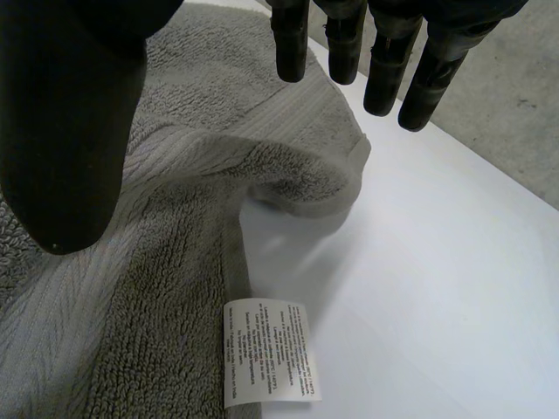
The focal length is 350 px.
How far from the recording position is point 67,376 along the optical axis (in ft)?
0.410

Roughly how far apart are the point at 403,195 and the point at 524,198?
1.118 ft

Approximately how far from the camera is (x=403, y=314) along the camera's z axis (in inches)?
8.88

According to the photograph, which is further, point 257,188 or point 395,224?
point 395,224

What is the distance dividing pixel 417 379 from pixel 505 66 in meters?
0.574

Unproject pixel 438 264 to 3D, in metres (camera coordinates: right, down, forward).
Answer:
(0.135, 0.048, 0.287)

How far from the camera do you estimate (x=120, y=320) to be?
0.142 metres

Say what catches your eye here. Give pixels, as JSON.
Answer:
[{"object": "white label", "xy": [272, 352]}]

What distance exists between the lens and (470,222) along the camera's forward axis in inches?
14.87

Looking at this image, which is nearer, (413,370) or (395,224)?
(413,370)

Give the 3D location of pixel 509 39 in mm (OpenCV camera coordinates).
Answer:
(373, -267, 544)

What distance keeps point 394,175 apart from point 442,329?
0.193 meters

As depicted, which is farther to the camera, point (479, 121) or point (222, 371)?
point (479, 121)

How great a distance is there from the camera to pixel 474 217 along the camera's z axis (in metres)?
0.395

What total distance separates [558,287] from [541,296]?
0.057 m

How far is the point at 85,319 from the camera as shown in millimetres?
137

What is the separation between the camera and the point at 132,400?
0.128 meters

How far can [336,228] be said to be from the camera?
0.264 m
